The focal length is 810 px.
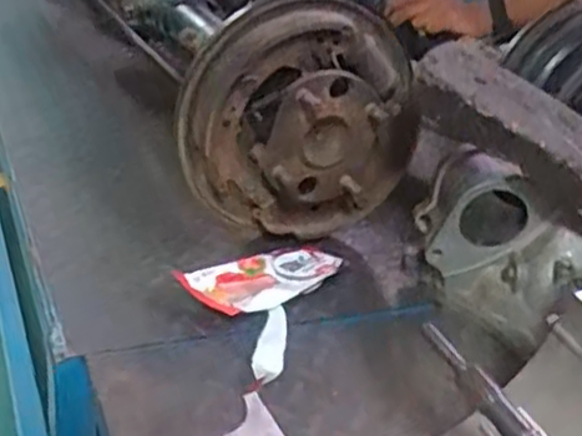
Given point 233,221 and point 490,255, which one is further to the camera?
point 233,221

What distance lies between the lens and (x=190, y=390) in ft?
2.135

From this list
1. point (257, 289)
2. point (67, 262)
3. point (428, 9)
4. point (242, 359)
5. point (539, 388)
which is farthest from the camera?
point (428, 9)

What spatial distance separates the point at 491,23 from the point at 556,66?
1.107 ft

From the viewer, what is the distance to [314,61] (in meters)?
0.826

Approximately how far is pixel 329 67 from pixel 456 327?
292mm

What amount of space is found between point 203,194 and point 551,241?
364 millimetres

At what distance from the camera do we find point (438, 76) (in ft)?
2.365

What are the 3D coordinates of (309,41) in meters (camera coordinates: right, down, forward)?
(0.019, -0.175, 0.807)

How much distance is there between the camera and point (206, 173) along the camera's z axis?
86.6cm

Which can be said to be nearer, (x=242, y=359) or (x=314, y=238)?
(x=242, y=359)

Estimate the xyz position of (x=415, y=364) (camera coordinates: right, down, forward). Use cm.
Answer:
(11.0, 12.9, 71.6)

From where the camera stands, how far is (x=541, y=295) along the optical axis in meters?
0.742

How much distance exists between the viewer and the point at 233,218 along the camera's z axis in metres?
0.900

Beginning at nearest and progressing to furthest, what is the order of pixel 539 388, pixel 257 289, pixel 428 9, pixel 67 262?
1. pixel 539 388
2. pixel 257 289
3. pixel 67 262
4. pixel 428 9

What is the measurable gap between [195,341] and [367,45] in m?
0.346

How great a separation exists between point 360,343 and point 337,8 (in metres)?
0.330

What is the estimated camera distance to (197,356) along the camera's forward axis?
2.278 ft

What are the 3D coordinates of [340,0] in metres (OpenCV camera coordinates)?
(0.050, -0.217, 0.812)

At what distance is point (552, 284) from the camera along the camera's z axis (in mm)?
738

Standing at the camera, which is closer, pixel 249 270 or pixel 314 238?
pixel 249 270

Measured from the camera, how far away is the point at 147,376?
660 mm

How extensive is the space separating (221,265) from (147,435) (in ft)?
0.788
